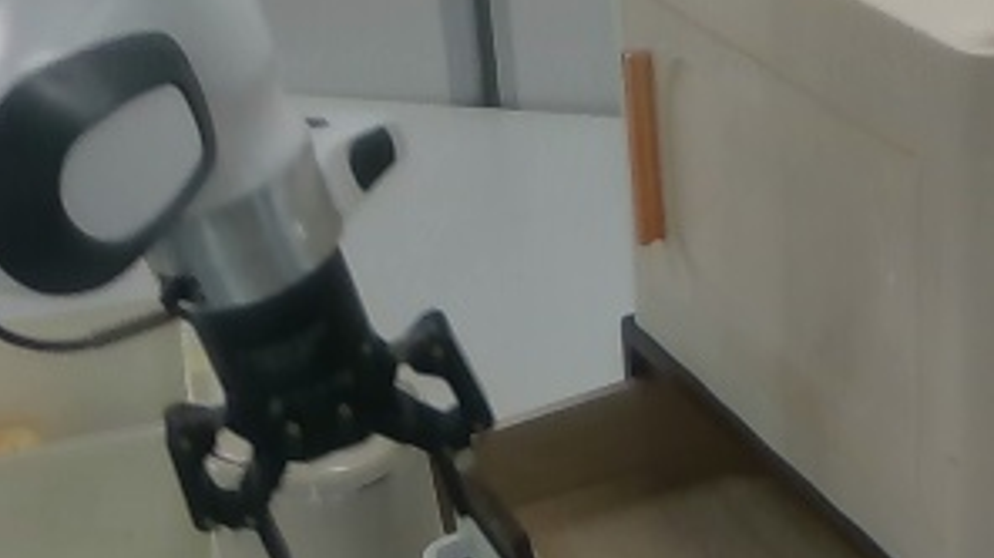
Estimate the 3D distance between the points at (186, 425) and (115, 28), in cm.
22.1
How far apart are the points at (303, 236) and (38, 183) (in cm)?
14.8
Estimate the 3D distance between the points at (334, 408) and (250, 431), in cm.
4.2
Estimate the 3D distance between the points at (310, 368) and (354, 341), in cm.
2.5
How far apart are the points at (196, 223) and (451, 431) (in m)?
0.181
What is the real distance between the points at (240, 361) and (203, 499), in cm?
8.9
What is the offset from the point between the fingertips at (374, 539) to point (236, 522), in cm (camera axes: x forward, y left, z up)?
-2.7, 6.5, 0.8
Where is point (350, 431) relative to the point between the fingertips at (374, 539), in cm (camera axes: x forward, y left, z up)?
-5.3, 1.0, 4.9
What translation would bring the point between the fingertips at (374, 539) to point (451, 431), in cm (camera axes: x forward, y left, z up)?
-3.9, -3.7, 5.0
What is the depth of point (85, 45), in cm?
75.8
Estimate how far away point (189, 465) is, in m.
0.943
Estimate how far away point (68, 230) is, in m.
0.751
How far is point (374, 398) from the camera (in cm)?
93.8
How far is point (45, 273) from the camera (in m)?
0.763
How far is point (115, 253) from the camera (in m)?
0.770
